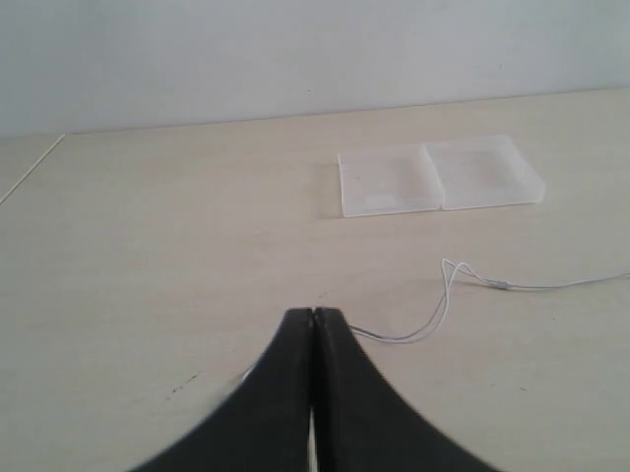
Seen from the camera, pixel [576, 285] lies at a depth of 0.368 m.
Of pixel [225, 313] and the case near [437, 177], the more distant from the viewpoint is the case near [437, 177].
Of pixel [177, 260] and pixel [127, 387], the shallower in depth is pixel [127, 387].
